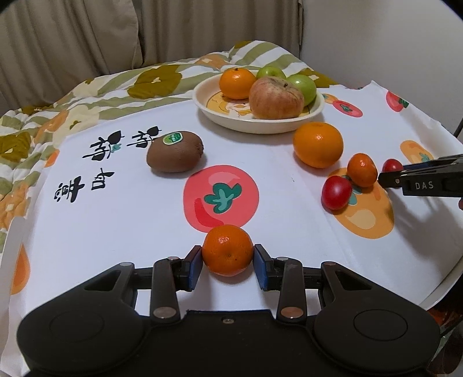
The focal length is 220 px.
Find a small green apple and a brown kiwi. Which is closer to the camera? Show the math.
Small green apple: at (301, 81), depth ≈ 27.8 cm
Brown kiwi: at (169, 155), depth ≈ 21.5 cm
Comparison: 21.5 < 27.8
Closer to the camera: brown kiwi
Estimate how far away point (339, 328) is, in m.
0.049
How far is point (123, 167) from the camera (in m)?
0.252
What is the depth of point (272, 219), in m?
0.197
